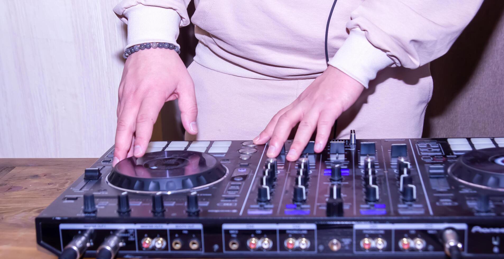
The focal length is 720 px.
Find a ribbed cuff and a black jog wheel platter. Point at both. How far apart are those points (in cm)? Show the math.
Ribbed cuff: pixel (360, 58), depth ~ 99.0 cm
Black jog wheel platter: pixel (167, 172), depth ~ 83.9 cm
Offset in the image plane ~ 29.0 cm
Depth offset = 99.0 - 83.9 = 15.1 cm
Distance = sqrt(offset in the image plane**2 + depth offset**2) = sqrt(29.0**2 + 15.1**2) = 32.7 cm
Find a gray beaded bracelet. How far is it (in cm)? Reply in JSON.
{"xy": [149, 46], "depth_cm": 108.6}
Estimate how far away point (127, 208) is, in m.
0.771
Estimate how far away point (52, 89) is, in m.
1.337
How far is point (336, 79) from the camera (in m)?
1.001
